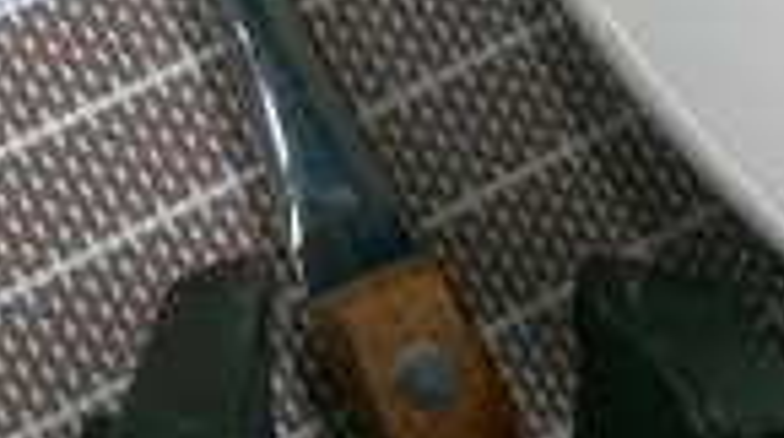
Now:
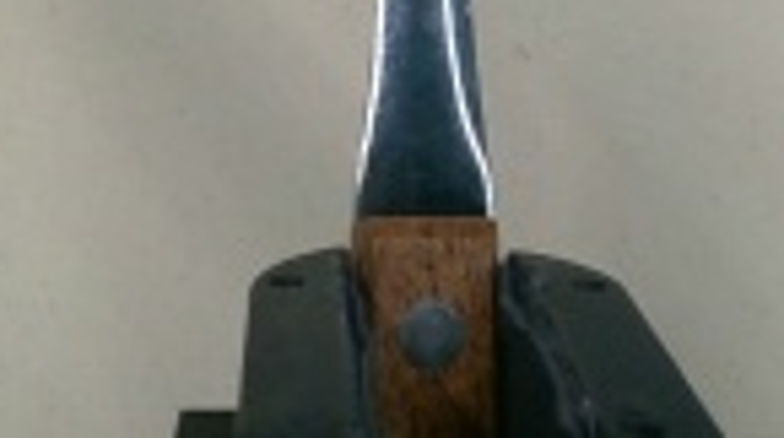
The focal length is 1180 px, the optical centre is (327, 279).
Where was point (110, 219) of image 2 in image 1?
out of view
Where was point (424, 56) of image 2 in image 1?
moved
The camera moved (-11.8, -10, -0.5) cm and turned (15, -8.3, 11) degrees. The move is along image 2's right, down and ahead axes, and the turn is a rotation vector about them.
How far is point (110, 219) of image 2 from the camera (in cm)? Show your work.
In image 1: out of view, so can't triangulate
Estimated depth ~ 17.2 cm
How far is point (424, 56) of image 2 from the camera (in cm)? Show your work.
In image 1: it moved, so can't triangulate
Estimated depth ~ 9.4 cm
